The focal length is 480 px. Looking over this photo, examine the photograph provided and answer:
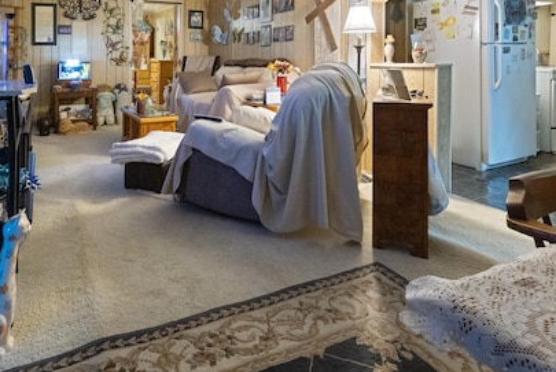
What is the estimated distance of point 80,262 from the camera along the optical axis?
2512mm

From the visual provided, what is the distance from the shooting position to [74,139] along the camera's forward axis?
6.48 metres

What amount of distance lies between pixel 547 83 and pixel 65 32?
684cm

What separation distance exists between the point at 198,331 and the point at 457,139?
13.5ft

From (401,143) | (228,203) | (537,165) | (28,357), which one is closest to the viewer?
(28,357)

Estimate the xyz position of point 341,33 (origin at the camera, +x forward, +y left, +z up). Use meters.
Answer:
(5.23, -0.67, 1.64)

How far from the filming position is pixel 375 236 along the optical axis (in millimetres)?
2806

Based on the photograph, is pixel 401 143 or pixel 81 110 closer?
pixel 401 143

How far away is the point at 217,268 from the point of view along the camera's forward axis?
2.48 m

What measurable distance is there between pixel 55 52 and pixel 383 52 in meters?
5.40

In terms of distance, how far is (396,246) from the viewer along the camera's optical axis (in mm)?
2832

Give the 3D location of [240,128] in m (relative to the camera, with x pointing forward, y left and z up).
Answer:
(3.20, 0.25, 0.39)

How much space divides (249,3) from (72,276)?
581 cm

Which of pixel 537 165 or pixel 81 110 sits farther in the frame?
pixel 81 110

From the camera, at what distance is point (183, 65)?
7.93 metres

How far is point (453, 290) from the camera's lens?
2.26 feet

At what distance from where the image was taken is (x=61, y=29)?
24.4ft

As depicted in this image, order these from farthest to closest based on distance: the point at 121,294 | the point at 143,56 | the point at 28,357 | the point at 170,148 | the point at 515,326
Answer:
the point at 143,56
the point at 170,148
the point at 121,294
the point at 28,357
the point at 515,326

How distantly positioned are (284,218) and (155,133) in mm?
1950

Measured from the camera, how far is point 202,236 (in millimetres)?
2937

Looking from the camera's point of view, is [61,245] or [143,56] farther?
[143,56]

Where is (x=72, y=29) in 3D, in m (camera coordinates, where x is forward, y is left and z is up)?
(7.51, 3.34, 2.54)

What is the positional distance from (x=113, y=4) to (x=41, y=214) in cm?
560
